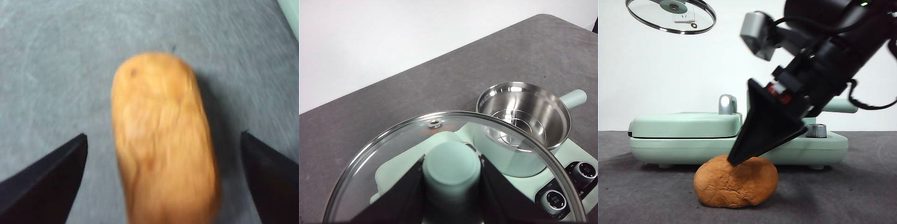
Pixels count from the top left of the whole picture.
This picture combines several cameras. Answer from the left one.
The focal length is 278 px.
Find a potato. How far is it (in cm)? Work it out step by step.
Location: (165, 139)
Opposite edges: (116, 149), (210, 133)
Size in the image = sqrt((210 - 116)^2 + (149 - 133)^2) = 95 px
Physical size: about 4.4 cm
Distance from the camera = focal length * physical size / size in the image = 278 * 4.4 / 95 = 12.9 cm
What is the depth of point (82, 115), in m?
0.182
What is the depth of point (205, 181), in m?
0.118
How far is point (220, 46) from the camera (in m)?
0.187
